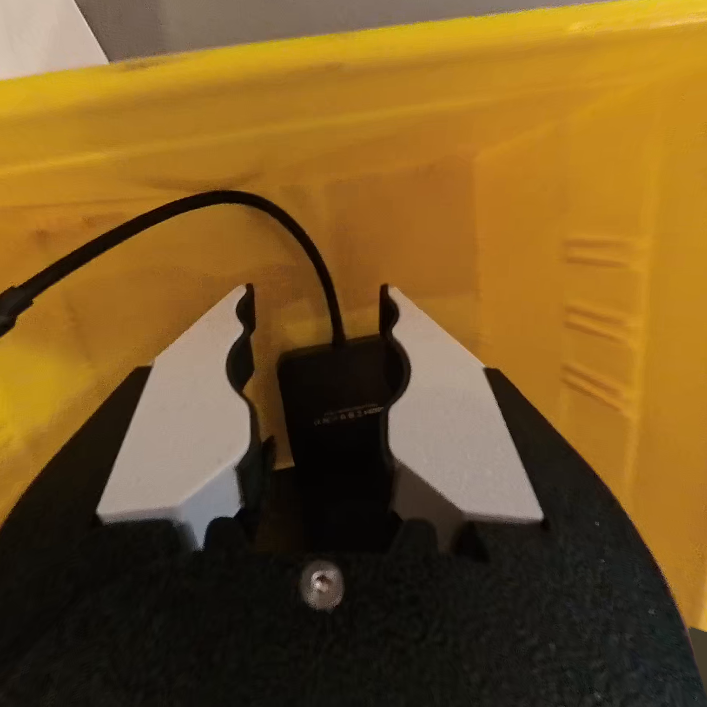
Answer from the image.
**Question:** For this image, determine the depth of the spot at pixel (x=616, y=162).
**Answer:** I'd estimate 0.111 m.

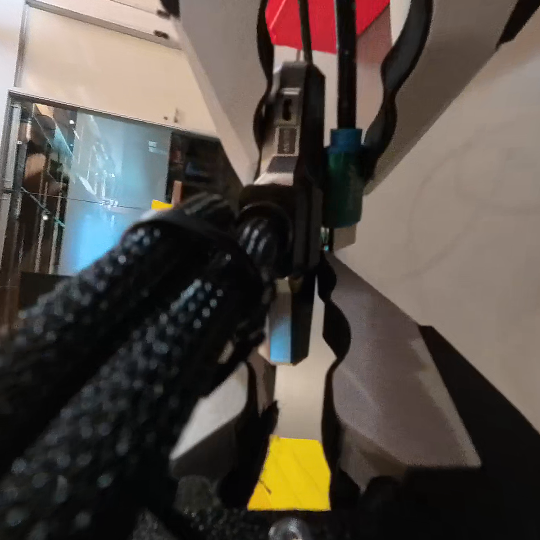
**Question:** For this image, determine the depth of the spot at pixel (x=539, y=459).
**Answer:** I'd estimate 0.060 m.

